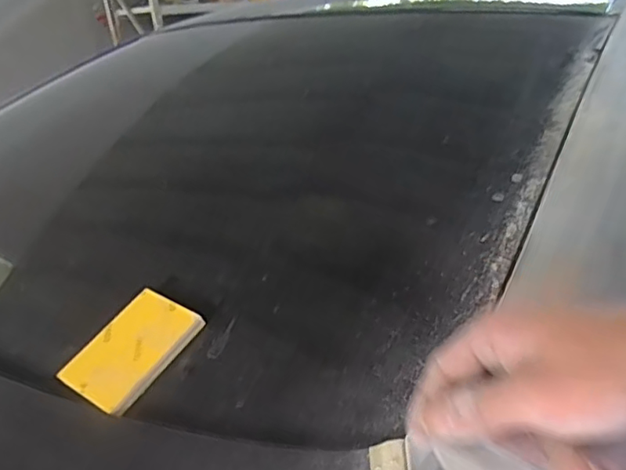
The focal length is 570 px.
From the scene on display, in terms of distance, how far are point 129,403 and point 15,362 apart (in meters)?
0.147

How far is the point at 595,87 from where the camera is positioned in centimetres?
62.0

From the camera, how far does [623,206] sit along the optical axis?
20.94 inches

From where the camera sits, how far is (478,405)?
9.59 inches

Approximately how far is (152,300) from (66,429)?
0.130 m

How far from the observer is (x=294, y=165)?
619 millimetres

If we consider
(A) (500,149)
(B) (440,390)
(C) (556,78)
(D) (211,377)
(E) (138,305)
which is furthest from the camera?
(C) (556,78)

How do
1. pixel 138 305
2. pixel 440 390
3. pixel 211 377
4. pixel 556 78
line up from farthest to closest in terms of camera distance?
pixel 556 78 > pixel 138 305 > pixel 211 377 > pixel 440 390

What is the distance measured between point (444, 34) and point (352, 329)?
2.083ft

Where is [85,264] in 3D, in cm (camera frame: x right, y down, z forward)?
(-22.2, 3.0, 57.6)

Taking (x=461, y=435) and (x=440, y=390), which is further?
(x=440, y=390)

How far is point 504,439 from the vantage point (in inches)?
9.27

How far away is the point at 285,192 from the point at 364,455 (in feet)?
1.002

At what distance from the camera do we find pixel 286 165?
616mm

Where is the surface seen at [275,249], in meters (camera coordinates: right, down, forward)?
(-0.034, 0.014, 0.530)

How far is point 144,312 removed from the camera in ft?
1.641

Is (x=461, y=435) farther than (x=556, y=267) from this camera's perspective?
No

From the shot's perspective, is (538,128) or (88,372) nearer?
(88,372)

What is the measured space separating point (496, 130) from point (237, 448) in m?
0.423

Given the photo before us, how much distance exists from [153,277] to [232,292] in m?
0.088

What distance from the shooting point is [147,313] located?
0.498 meters

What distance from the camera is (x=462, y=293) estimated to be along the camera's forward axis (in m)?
0.454

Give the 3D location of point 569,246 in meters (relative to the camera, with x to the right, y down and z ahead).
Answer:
(0.222, 0.010, 0.472)
